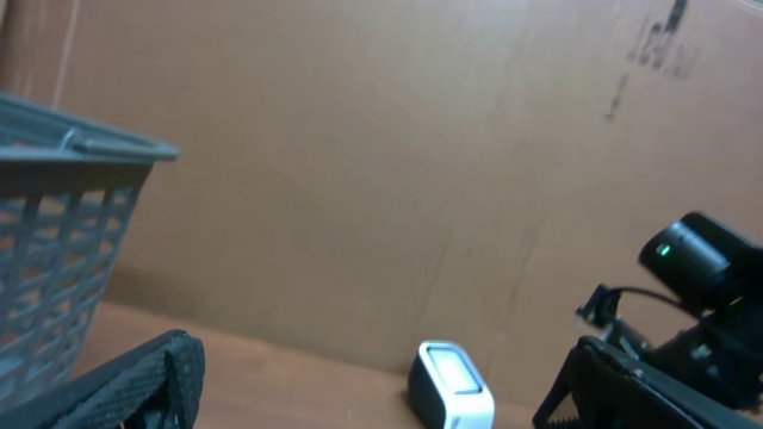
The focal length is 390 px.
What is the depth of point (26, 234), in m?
0.227
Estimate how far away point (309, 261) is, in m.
0.635
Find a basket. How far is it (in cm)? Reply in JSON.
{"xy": [75, 165], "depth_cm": 22.9}
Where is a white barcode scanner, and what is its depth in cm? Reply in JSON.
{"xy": [448, 392], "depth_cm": 51.5}
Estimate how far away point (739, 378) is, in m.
0.282
